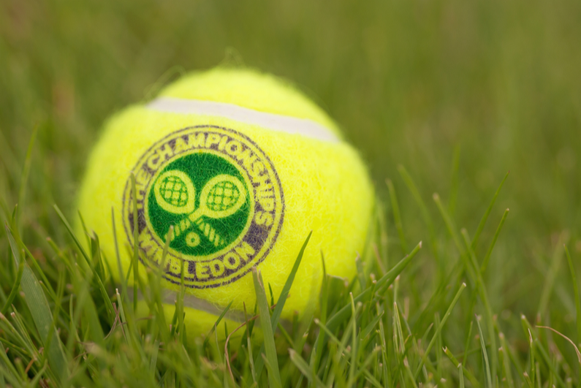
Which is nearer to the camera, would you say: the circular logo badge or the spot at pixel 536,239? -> the circular logo badge
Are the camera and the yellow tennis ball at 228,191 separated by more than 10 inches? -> nope
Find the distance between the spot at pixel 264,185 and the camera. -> roughly 5.1 inches
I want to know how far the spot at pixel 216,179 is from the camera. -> roughly 5.1 inches
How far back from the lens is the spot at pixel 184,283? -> roughly 5.1 inches
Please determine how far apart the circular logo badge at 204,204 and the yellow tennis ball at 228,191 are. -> roughly 0.2 inches
